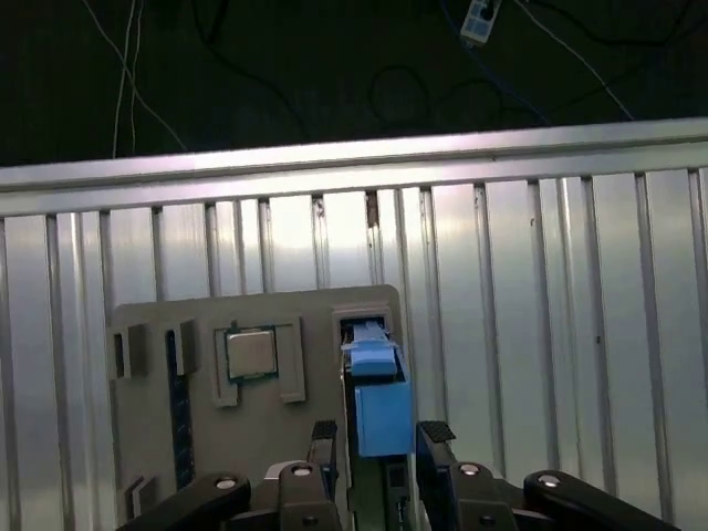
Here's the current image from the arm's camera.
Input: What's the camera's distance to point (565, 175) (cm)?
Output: around 32.3 cm
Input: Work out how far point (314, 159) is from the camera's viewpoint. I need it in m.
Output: around 0.324 m
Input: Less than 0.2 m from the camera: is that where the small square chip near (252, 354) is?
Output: no
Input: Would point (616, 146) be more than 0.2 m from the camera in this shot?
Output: yes
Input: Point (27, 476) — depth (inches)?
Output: around 12.7 in
